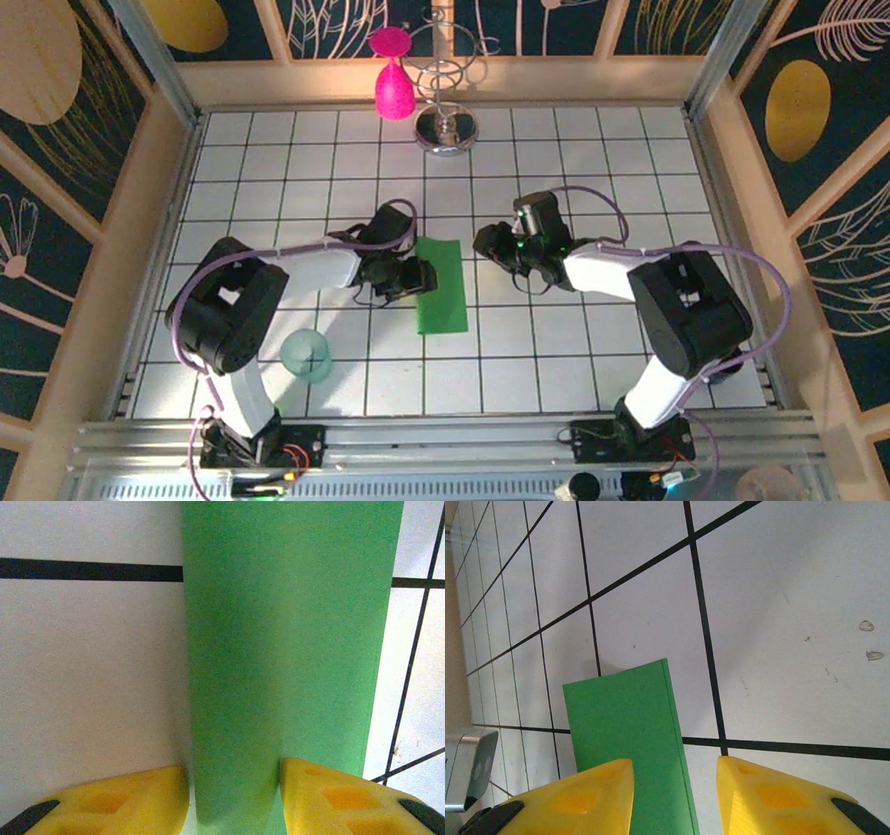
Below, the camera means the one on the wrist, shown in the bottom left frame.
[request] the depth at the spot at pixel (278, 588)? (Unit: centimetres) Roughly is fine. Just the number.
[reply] 8
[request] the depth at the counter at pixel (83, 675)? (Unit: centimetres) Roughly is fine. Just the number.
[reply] 6
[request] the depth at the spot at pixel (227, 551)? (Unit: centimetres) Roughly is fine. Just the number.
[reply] 7
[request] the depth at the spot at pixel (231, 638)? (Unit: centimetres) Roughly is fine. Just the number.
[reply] 7
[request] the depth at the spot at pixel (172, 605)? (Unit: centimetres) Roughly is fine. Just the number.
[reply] 6
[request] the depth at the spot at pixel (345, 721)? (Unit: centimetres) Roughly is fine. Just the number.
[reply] 11
